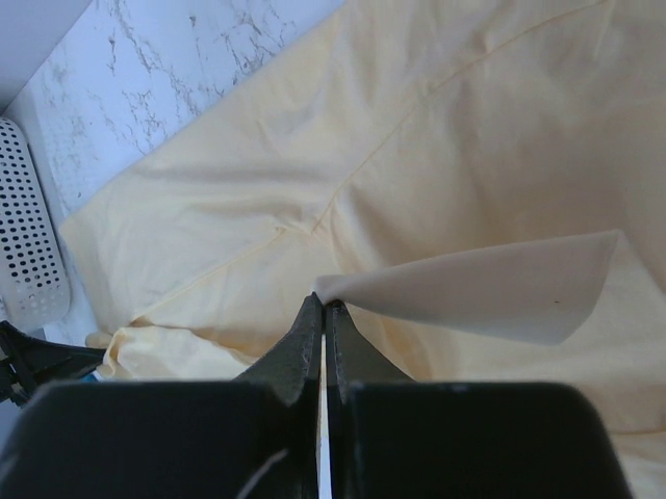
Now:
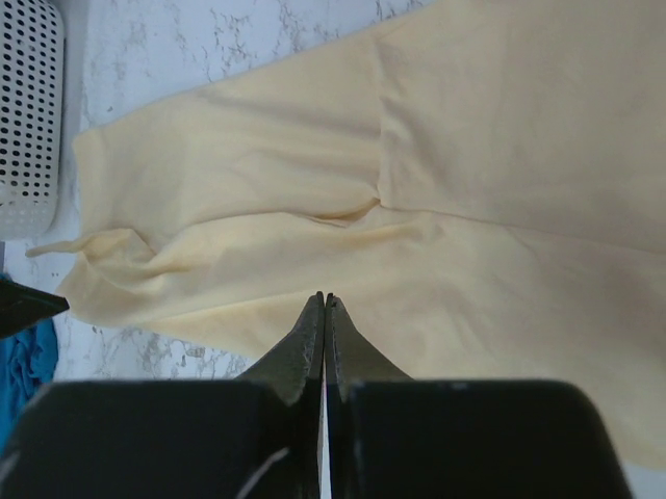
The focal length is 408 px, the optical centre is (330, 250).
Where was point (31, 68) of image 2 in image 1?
[8, 180]
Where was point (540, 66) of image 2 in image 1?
[358, 76]
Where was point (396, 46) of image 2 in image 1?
[258, 87]
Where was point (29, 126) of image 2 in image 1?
[23, 228]
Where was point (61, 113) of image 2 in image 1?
[46, 208]
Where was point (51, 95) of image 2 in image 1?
[32, 196]
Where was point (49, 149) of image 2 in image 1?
[46, 241]
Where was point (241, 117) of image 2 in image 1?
[172, 176]
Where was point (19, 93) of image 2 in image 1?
[5, 204]
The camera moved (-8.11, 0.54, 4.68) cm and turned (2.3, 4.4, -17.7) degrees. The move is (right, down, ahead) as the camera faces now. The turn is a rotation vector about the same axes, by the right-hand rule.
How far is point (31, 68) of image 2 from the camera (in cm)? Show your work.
Same point in image 1: (8, 180)
Lens distortion: small
Without the rotation = (8, 180) rotated by (-2.3, -4.4, 17.7) degrees = (-5, 88)
Shift in x = -5 - 31 = -36 px
Pixels from centre = -5 - 330 = -335 px
Depth = (focal length · move right - pixels from centre · move ahead) / shift = (408 · (-8.11) - (-335) · 4.68) / (-36) = (-3308.88 - (-1567.8)) / (-36) = -1741.08 / (-36) = 48.4 cm
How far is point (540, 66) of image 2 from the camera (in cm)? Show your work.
Same point in image 1: (358, 76)
Lens distortion: small
Without the rotation = (358, 76) rotated by (-2.3, -4.4, 17.7) degrees = (375, 107)
Shift in x = 375 - 540 = -165 px
Pixels from centre = 375 - 330 = 45 px
Depth = (focal length · move right - pixels from centre · move ahead) / shift = (408 · (-8.11) - 45 · 4.68) / (-165) = (-3308.88 - 210.6) / (-165) = -3519.48 / (-165) = 21.3 cm
